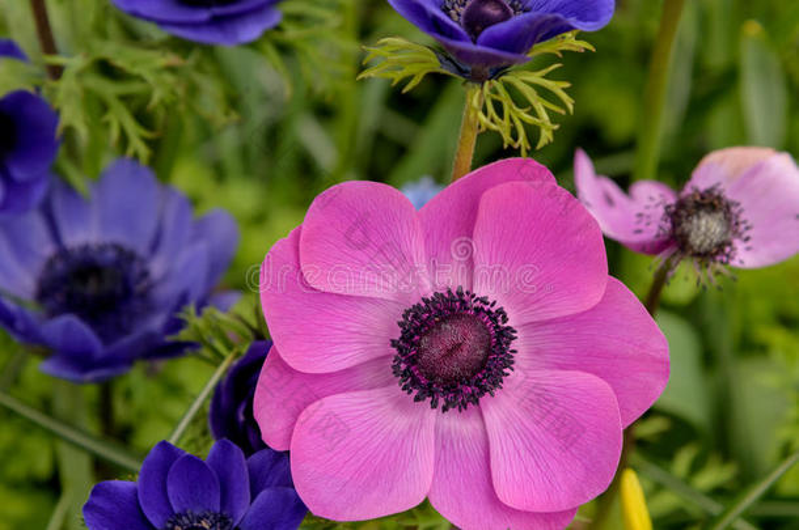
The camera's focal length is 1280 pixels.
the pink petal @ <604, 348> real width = 1 in.
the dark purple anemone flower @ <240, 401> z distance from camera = 10 in.
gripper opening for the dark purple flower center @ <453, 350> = 1 in.
